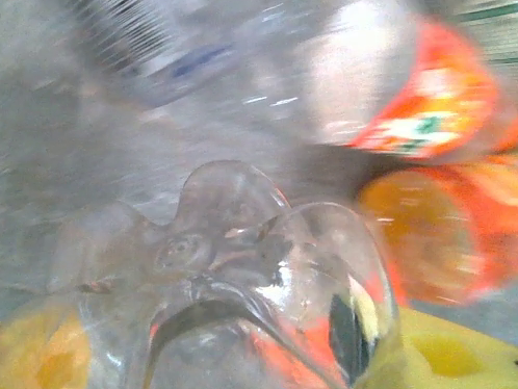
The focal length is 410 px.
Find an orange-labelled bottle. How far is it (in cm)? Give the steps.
Position in the image: (461, 225)
Opposite edges: (448, 166), (469, 299)
Apparent span = √((469 − 448)² + (299 − 166)²) = 135 px
Actual span ≈ 5.6 cm
Depth = focal length × actual span ÷ apparent span = 410 × 5.6 ÷ 135 = 17.0 cm
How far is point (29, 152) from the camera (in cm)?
14.9
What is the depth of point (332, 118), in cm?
14.6
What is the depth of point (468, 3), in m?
0.189
